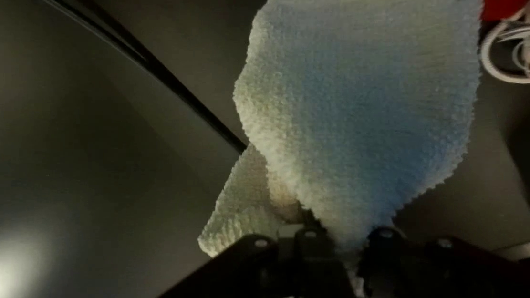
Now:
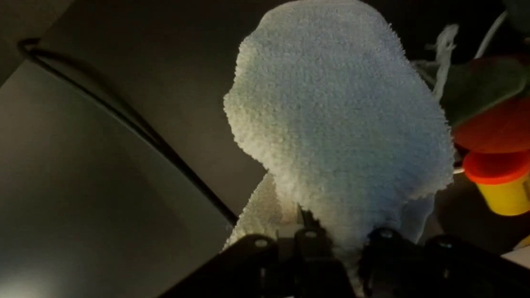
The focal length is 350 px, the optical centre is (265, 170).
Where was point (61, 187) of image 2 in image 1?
[33, 132]
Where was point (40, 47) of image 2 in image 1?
out of view
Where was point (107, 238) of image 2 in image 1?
[97, 190]
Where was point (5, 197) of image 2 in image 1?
out of view
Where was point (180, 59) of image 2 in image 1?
out of view
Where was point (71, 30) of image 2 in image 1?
out of view
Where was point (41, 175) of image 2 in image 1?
[5, 119]
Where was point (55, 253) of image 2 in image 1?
[39, 211]
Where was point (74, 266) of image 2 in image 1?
[63, 224]
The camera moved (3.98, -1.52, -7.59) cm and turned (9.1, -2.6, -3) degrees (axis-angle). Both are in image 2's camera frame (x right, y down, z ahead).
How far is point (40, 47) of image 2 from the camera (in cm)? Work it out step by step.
In image 1: out of view, so can't triangulate
Estimated depth ≈ 40.6 cm
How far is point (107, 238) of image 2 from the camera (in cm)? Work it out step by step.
In image 1: (97, 190)
Lens distortion: small
Without the rotation = (97, 190) rotated by (-9.1, 2.6, 3) degrees = (111, 237)
Disparity in x = 111 − 107 = 4 px, too small to triangulate
Estimated depth ≈ 52.7 cm
